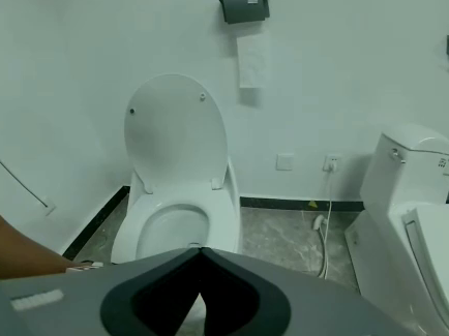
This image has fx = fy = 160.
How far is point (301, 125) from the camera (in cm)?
61.5
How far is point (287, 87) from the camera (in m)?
0.543
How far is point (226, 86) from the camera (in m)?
0.618
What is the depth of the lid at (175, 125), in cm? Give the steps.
True span ~ 38.1 cm
Edge pixels: (173, 74), (178, 183)
Span in the image = sqrt((178 - 173)**2 + (183 - 74)**2) = 109 px
Distance from the camera = focal length * true span / span in the image = 160 * 38.1 / 109 = 55.9 cm
